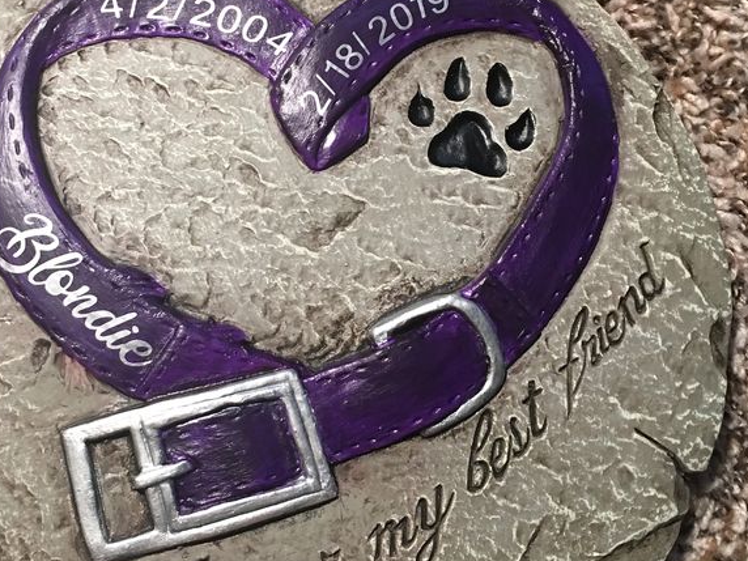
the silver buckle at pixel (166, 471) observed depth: 41 cm
